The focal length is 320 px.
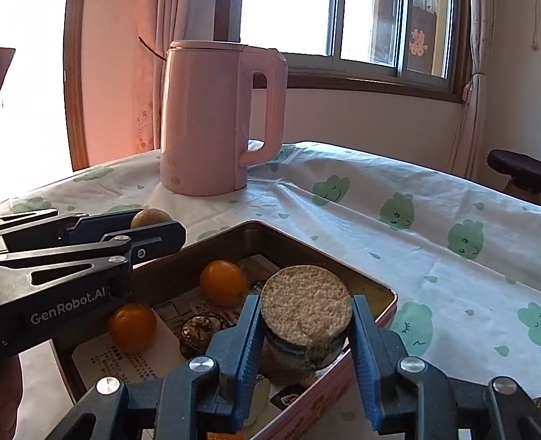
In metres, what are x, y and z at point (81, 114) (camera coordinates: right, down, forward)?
(-0.660, -0.358, 0.904)

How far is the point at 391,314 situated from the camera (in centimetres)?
18.6

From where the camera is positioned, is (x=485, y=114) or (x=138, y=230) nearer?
(x=138, y=230)

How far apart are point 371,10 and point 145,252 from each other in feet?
5.86

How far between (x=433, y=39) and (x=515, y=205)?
2017 mm

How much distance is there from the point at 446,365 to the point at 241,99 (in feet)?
1.26

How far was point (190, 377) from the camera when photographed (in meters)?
0.07

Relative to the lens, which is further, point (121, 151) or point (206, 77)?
point (121, 151)

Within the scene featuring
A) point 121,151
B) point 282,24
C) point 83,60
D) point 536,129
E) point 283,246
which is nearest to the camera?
point 283,246

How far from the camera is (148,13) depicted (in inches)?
30.85

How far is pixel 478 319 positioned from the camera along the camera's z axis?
221 millimetres

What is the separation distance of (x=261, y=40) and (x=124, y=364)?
1.32 m

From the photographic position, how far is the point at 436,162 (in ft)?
6.51

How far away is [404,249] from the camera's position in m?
0.32

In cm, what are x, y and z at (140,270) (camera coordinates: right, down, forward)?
(-9.6, 3.6, 21.5)

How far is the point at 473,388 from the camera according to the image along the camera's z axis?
0.06m

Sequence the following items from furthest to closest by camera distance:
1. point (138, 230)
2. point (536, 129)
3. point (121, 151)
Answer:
1. point (536, 129)
2. point (121, 151)
3. point (138, 230)

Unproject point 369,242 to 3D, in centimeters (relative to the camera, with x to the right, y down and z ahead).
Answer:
(10.8, 2.4, 32.9)

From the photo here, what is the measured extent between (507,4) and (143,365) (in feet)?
9.29

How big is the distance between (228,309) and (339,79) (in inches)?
53.05

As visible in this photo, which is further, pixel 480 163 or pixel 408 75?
pixel 480 163

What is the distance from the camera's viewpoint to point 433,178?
36.9 cm

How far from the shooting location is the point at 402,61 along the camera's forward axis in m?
1.55
